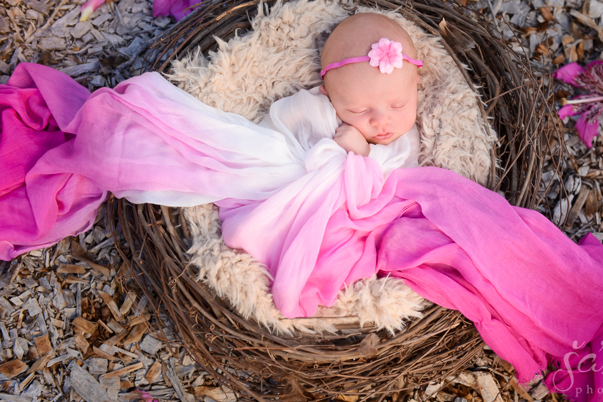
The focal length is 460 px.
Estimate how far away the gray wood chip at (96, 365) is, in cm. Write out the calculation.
Edge pixels: (86, 364), (108, 364)
Actual span ≈ 9.2 cm
Apparent span = 108 − 86 = 22 px
Depth = focal length × actual span / apparent span = 460 × 9.2 / 22 = 192.4 cm
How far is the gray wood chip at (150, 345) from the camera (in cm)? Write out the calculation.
Edge pixels: (141, 340), (158, 350)
Actual span ≈ 8.8 cm
Apparent span = √((158 − 141)² + (350 − 340)²) = 20 px
Depth = focal length × actual span / apparent span = 460 × 8.8 / 20 = 202.4 cm
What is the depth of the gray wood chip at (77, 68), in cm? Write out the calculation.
Edge pixels: (60, 71), (98, 59)
Actual span ≈ 19.4 cm
Apparent span = √((98 − 60)² + (71 − 59)²) = 40 px
Depth = focal length × actual span / apparent span = 460 × 19.4 / 40 = 223.1 cm
